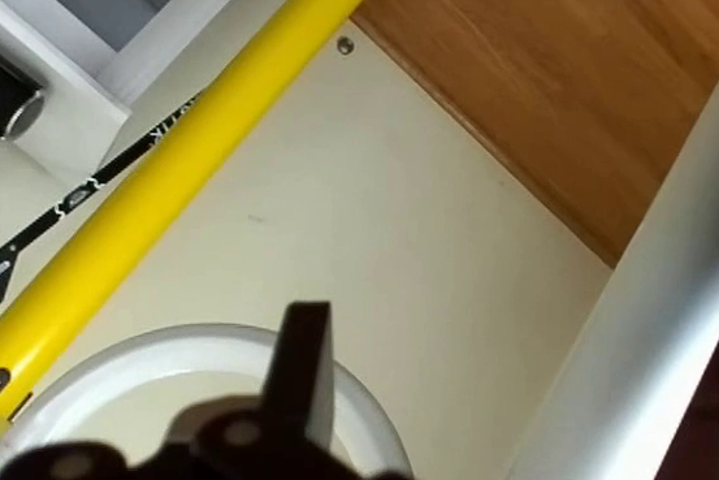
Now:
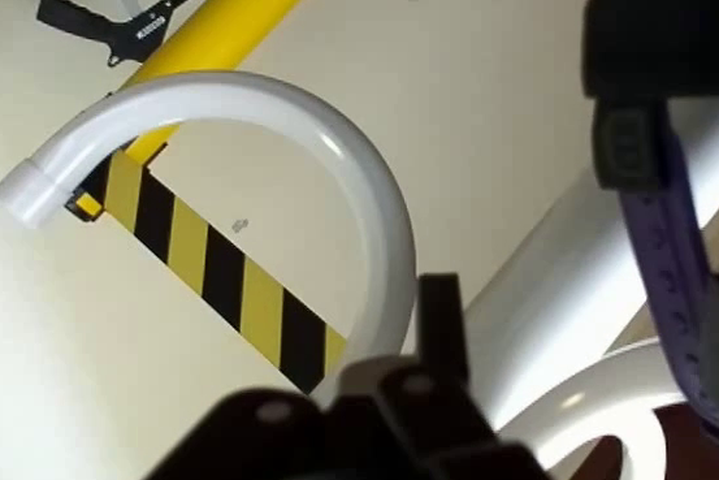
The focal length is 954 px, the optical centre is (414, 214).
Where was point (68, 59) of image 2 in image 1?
out of view
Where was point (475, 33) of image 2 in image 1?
[326, 247]
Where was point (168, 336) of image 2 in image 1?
out of view
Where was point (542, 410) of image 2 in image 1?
out of view
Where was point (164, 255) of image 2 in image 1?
out of view
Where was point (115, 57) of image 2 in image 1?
out of view
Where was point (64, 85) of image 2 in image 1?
out of view
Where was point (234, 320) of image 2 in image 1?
out of view
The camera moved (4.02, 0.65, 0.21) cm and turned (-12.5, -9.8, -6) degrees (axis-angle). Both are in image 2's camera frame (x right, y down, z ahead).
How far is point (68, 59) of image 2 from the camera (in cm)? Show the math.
Match in image 1: out of view, so can't triangulate
Estimated depth ≈ 143.4 cm
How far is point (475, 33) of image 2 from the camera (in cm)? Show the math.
Match in image 1: (326, 247)
Lens distortion: small
With the camera's turn undone = (326, 247) rotated by (12.5, 9.8, 6) degrees = (498, 36)
Shift in x = 498 - 475 = 23 px
Pixels from centre = 498 - 414 = 84 px
Depth = (focal length * move right - pixels from centre * move ahead) / shift = (954 * 4.02 - 84 * 0.21) / 23 = (3835.08 - 17.64) / 23 = 3817.44 / 23 = 166.0 cm
